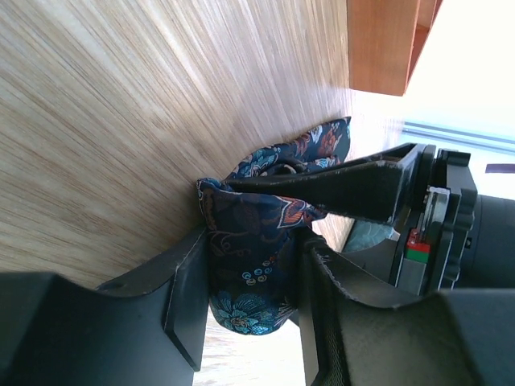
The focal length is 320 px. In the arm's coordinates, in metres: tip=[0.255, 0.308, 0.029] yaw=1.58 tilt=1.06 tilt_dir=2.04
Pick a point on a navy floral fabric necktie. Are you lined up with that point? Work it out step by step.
Navy floral fabric necktie: pixel (253, 260)
Where the gripper would land if lowered straight down: (252, 230)
Gap right in the image ≈ -0.025 m
Gap up in the image ≈ 0.007 m (measured parallel to the ground, though from here the point appears below the landing spot)
Image right, in the arm's axes = (cos(yaw), sin(yaw)) = (cos(1.58), sin(1.58)) = (-0.009, 1.000)
Image up, in the arm's axes = (-sin(yaw), cos(yaw)) = (-1.000, -0.009)
Move = gap right × image right + gap up × image up = -0.025 × (-0.009, 1.000) + 0.007 × (-1.000, -0.009) = (-0.007, -0.025) m
New position = tip + move = (0.255, 0.308) + (-0.007, -0.025) = (0.248, 0.283) m
Length of the move = √((-0.007)² + (-0.025)²) = 0.026 m
Lined up (within 0.02 m)? 0.026 ≥ 0.02, so no
